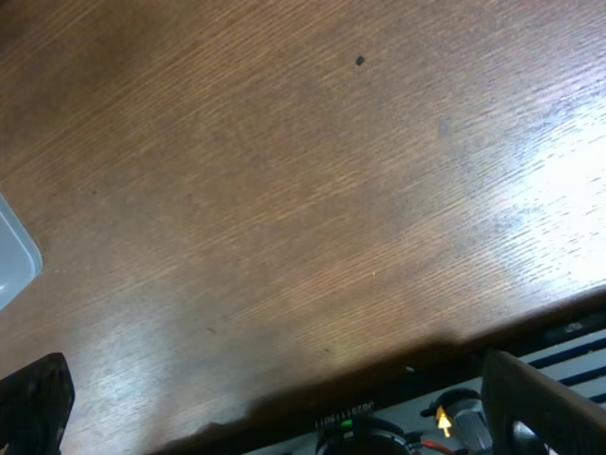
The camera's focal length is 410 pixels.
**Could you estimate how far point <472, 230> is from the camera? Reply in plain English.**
The camera is 249 mm from point <472, 230>.

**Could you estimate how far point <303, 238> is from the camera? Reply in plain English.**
It's about 256 mm away.

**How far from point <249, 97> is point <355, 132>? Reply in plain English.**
~62 mm

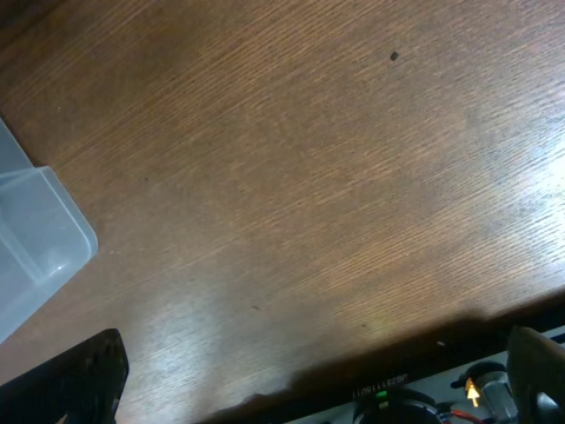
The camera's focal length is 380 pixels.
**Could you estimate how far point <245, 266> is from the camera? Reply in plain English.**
The camera is 281 mm from point <245, 266>.

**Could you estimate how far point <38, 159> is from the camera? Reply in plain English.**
It's about 281 mm away.

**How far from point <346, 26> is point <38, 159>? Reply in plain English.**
~230 mm

